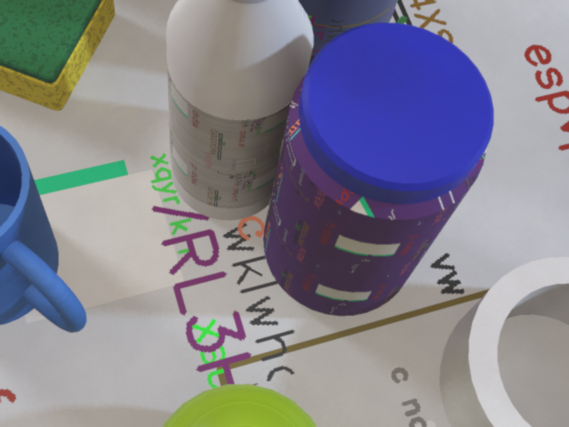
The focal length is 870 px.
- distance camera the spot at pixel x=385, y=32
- I'd estimate 32.8cm.
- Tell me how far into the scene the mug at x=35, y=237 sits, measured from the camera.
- The mug at x=35, y=237 sits about 37.2cm away.
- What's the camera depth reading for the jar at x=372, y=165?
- About 30.5cm from the camera.
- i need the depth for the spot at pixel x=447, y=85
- 32.2cm.
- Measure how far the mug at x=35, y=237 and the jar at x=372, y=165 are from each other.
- Estimated: 15.6cm.
